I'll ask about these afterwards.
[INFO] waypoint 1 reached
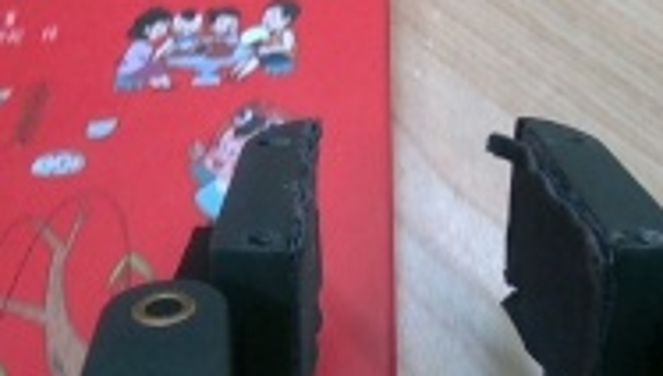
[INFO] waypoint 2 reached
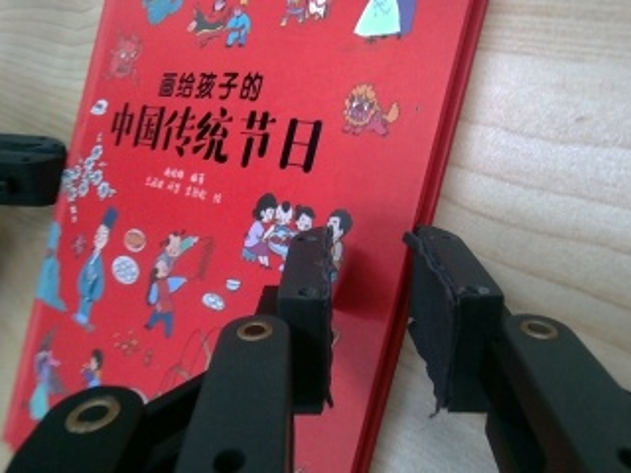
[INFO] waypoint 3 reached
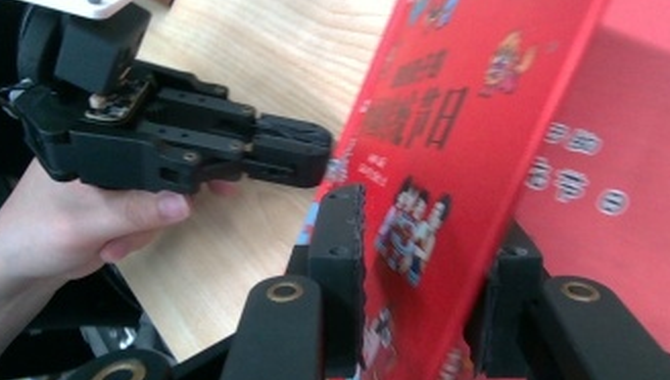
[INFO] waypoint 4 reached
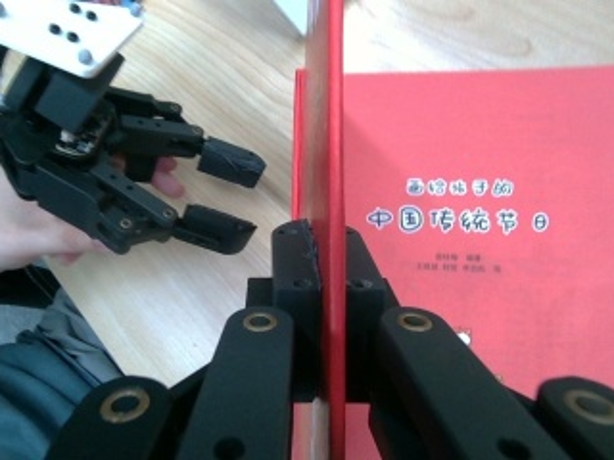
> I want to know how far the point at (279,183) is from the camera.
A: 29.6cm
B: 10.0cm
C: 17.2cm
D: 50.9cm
A
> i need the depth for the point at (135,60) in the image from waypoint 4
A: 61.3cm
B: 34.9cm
B
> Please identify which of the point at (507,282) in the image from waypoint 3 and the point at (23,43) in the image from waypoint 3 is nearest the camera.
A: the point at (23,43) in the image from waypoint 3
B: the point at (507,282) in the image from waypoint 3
B
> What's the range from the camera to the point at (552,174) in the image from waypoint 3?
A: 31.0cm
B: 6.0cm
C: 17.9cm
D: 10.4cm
C
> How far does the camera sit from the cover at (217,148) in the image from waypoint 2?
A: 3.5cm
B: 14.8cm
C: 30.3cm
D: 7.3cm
B
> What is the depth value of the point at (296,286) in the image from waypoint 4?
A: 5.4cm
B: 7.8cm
B
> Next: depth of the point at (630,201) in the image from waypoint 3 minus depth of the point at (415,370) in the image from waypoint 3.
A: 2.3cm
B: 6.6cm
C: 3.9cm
B
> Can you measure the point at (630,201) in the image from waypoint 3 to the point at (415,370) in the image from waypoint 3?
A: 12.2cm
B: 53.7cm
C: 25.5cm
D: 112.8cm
A
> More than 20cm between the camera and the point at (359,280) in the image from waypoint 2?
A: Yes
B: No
B
